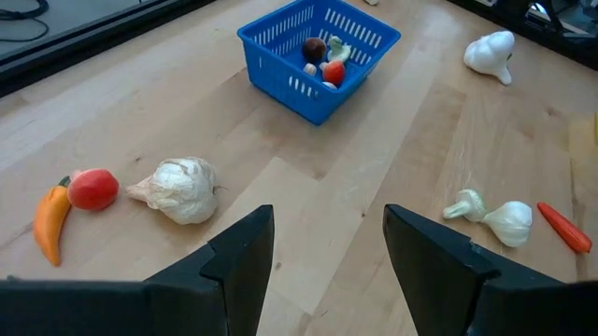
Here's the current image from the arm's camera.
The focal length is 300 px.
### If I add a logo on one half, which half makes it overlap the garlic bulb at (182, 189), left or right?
left

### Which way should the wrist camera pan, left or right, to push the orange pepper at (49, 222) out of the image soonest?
right

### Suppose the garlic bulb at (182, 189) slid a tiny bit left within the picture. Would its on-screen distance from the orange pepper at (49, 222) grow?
no

